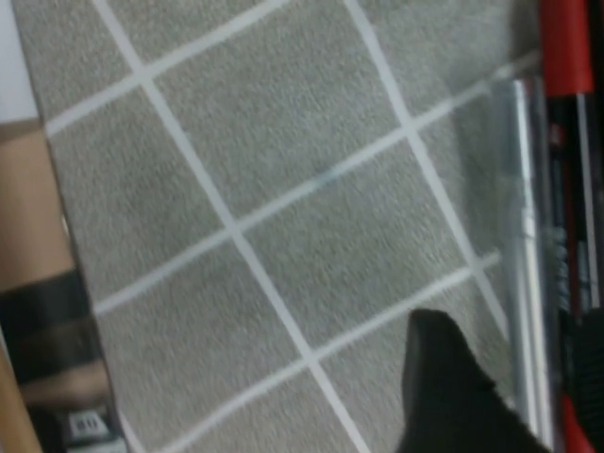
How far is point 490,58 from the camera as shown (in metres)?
0.14

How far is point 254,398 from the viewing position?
14.8cm

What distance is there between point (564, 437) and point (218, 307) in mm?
98

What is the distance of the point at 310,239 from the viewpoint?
0.14 meters

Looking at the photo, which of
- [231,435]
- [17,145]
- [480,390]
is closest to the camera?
[480,390]

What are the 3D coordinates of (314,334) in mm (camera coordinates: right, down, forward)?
(5, 26, 146)

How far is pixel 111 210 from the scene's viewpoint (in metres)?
0.13

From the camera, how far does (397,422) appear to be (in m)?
0.15

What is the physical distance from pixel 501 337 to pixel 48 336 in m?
0.11

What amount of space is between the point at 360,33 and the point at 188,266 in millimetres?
68

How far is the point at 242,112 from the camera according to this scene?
13.3 cm

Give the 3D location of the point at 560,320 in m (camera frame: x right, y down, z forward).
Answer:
(0.066, 0.022, 0.145)

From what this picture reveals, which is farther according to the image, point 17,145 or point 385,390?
point 385,390

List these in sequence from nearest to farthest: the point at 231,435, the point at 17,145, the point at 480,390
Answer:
the point at 480,390, the point at 17,145, the point at 231,435

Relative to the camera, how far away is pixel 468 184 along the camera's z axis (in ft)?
0.47

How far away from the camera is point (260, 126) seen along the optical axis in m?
0.13

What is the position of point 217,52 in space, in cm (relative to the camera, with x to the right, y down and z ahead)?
(-1.8, -4.2, 13.1)

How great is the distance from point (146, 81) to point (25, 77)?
2.5 cm

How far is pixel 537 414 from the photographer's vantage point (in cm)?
15.5

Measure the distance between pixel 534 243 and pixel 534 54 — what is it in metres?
0.05

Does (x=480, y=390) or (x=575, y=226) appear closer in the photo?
(x=480, y=390)

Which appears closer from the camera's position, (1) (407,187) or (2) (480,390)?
(2) (480,390)

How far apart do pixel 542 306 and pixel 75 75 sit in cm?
12.6
